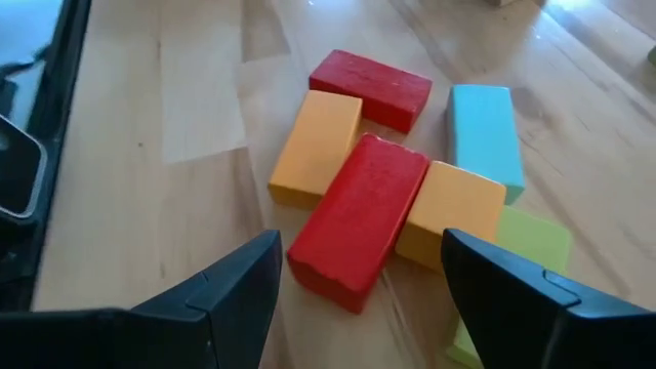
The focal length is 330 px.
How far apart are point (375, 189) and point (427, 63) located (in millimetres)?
120

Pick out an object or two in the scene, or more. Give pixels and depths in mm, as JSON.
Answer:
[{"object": "teal bar", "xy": [485, 137], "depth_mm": 152}, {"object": "smaller red bar", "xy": [371, 88], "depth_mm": 172}, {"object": "big red bar", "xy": [358, 218], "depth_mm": 118}, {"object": "orange block", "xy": [316, 147], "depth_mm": 152}, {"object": "green block", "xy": [530, 246], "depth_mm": 125}]

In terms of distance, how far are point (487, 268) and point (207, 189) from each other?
5.00 inches

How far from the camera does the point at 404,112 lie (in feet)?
0.543

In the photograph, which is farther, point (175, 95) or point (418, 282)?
point (175, 95)

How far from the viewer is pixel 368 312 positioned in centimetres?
12.7

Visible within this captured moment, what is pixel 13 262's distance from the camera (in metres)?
0.138

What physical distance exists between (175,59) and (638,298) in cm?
26.6

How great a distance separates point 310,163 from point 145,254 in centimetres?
8.1

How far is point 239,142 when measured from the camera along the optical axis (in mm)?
175

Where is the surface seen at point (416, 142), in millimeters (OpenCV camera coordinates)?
(42, -22, 172)

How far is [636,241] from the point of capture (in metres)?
0.140

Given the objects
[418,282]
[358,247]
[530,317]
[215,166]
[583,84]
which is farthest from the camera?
[583,84]

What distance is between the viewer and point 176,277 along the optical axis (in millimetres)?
137

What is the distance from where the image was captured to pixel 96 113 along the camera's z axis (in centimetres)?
18.9

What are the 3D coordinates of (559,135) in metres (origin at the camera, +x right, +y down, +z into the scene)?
(0.116, -0.026, 0.172)

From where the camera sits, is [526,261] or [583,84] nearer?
[526,261]

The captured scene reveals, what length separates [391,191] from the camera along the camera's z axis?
123 mm
